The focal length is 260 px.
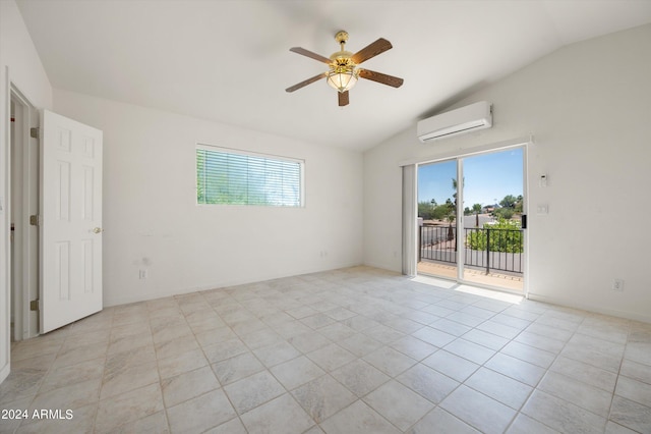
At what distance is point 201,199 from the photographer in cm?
397

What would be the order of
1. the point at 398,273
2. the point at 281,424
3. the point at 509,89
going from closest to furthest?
the point at 281,424 → the point at 509,89 → the point at 398,273

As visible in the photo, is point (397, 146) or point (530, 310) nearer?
point (530, 310)

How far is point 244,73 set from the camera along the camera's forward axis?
3084mm

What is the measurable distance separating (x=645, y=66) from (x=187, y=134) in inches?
217

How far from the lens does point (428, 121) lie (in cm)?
425

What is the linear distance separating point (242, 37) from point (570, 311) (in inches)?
189

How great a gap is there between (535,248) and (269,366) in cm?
366

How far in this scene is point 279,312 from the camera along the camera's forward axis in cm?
308

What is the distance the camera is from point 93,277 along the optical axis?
9.61 feet

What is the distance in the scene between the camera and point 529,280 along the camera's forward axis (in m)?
3.55

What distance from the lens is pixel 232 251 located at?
4.18 metres

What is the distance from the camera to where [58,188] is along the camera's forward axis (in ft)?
8.47

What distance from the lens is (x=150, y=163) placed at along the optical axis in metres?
3.49

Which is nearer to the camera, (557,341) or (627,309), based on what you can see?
(557,341)

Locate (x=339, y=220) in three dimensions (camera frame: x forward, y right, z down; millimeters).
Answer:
(5578, 295, 76)

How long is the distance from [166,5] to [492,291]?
16.8ft

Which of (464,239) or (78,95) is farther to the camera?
(464,239)

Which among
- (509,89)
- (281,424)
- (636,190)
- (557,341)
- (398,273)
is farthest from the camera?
(398,273)

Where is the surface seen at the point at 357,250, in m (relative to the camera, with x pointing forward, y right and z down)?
(5.92, 0.73, 0.75)

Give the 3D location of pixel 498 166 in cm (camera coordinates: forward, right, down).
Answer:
(397, 265, -77)

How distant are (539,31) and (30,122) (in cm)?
536

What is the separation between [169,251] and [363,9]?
146 inches
